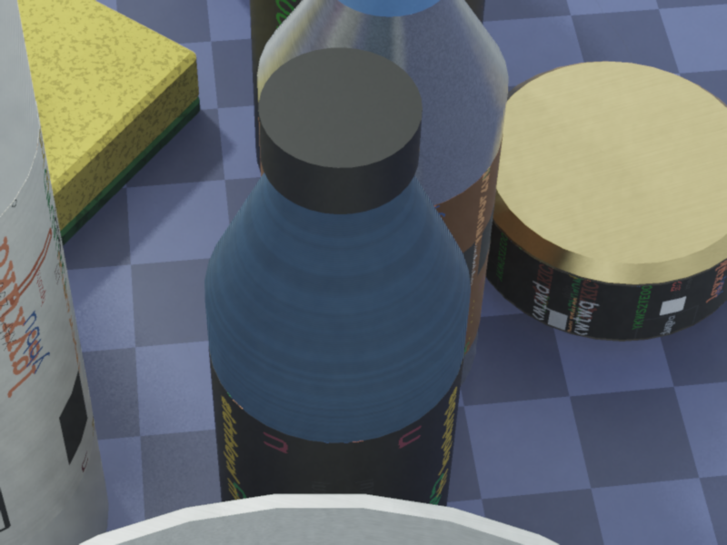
1. For this image, determine the depth of the can at pixel x=612, y=202. (in mm)
496 millimeters
2. 200 millimeters: is the spot at x=582, y=146 farther than that from the camera? Answer yes or no.
yes
3. Say how much deeper the spot at x=664, y=322 sits than the bottle at pixel x=337, y=296. (in mm)
163 millimeters
4. How far does the camera sit from the spot at x=72, y=93? (in mm)
529 millimeters
